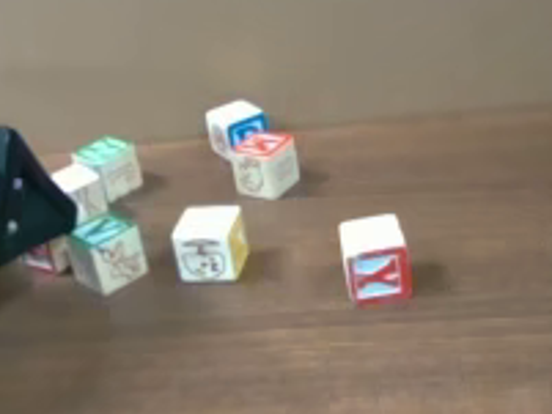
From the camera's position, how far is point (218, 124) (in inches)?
23.51

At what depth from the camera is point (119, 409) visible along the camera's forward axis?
40.8 cm

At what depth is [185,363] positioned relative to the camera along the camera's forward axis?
1.402 ft

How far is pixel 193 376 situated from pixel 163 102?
0.280m

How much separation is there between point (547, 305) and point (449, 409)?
84 millimetres

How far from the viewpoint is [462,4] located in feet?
1.929

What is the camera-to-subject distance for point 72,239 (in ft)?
1.611

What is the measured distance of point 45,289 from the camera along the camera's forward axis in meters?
0.507

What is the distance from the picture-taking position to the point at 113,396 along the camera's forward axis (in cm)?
41.6

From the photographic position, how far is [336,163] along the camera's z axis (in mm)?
583

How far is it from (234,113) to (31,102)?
0.158 metres

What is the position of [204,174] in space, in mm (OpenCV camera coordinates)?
(-45, -23, 601)

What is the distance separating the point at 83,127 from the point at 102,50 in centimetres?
6.4

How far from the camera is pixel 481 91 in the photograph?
61.9cm

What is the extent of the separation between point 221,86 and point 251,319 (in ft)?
0.778

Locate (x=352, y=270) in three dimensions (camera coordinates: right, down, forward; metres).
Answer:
(0.039, 0.030, 0.439)

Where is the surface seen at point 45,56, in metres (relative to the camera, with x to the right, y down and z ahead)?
(-0.160, -0.107, 0.639)

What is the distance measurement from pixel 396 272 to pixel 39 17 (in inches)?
13.04
